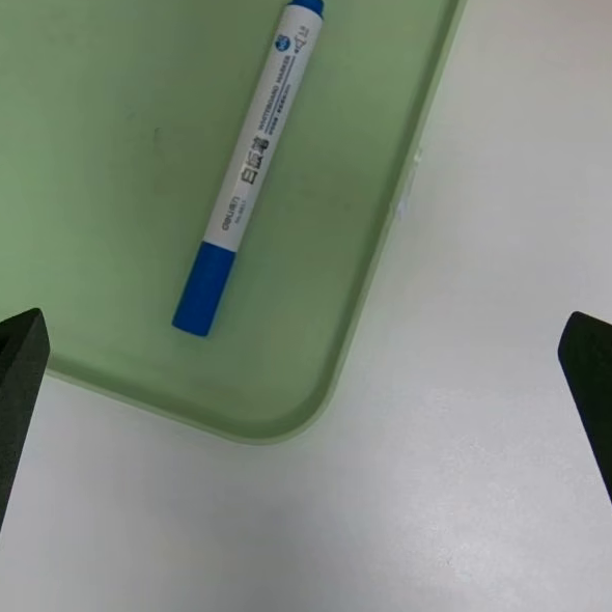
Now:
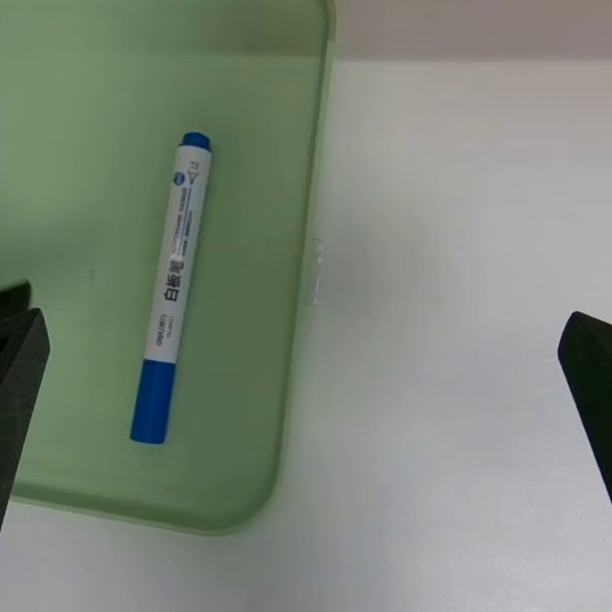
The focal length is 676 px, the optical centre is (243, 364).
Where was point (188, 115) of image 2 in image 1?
out of view
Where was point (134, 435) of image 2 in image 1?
[176, 321]
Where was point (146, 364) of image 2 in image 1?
[204, 247]
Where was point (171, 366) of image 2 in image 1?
[231, 255]
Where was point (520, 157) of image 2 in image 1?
out of view
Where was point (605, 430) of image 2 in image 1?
on the gripper
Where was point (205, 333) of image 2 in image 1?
[276, 225]
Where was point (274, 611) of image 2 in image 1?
[292, 526]
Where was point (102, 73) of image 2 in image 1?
out of view
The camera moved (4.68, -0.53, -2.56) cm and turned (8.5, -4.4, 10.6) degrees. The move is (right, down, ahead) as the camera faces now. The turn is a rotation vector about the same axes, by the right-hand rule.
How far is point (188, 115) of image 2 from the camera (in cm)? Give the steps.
Same point in image 1: out of view, so can't triangulate
Estimated depth ≈ 32.6 cm
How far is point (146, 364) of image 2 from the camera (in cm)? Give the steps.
Same point in image 1: (204, 247)
Lens distortion: small
With the camera's turn undone = (204, 247) rotated by (-8.5, 4.4, -10.6) degrees = (245, 352)
Disparity in x = 245 - 146 = 99 px
Pixels from centre = 245 - 243 = 2 px
Depth = (focal length × move right - pixels from centre × move ahead) / disparity = (676 × 4.68 - 2 × (-2.56)) / 99 = (3163.68 - (-5.12)) / 99 = 3168.8 / 99 = 32.0 cm
